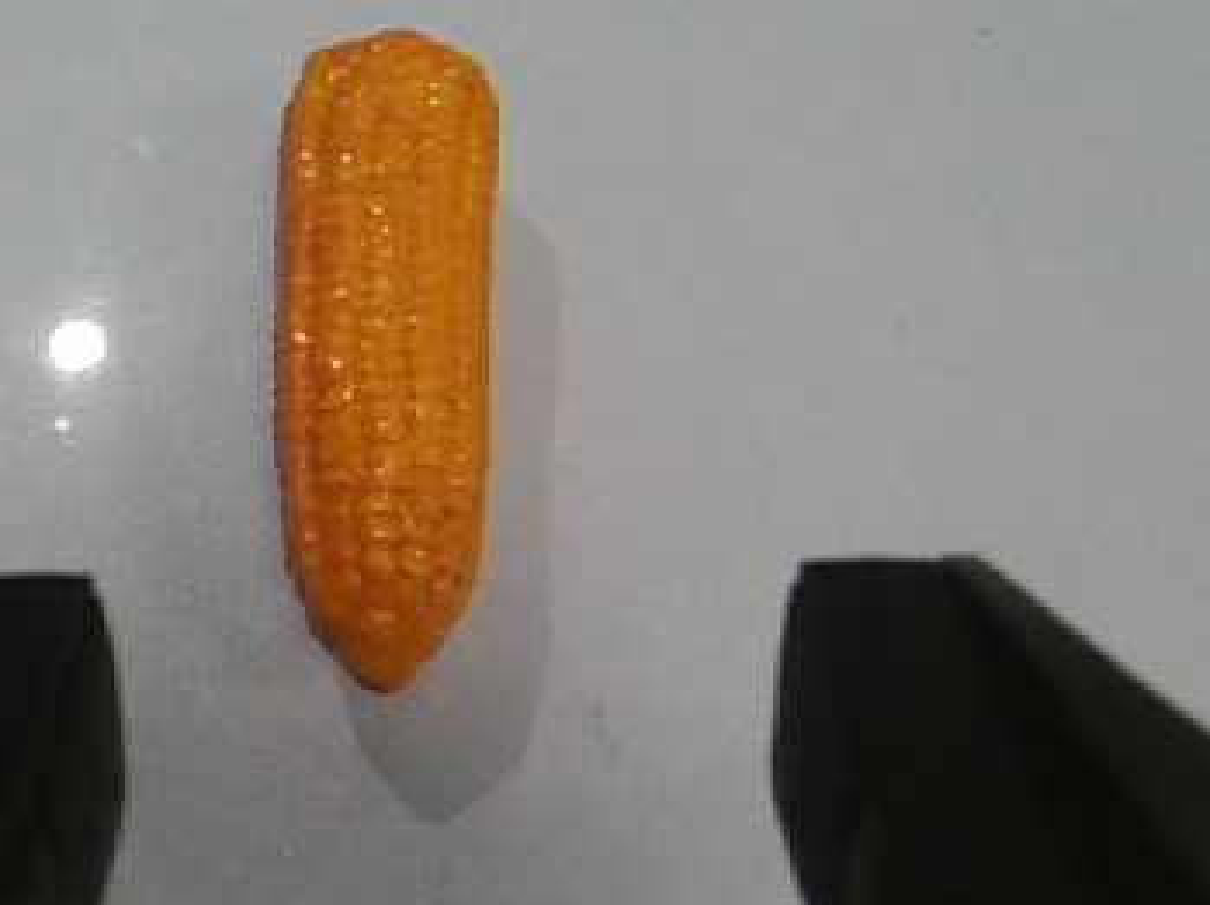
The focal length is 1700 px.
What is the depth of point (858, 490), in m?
0.336
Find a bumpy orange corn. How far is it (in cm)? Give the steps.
Position in the image: (390, 161)
Edge pixels: (372, 688), (394, 33)
Size in the image = √((394 − 372)² + (688 − 33)²) = 655 px
Physical size ≈ 13.1 cm
Distance from the camera = focal length × physical size ÷ size in the image = 1700 × 13.1 ÷ 655 = 34.0 cm
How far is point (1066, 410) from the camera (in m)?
0.343
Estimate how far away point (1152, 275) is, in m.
0.359
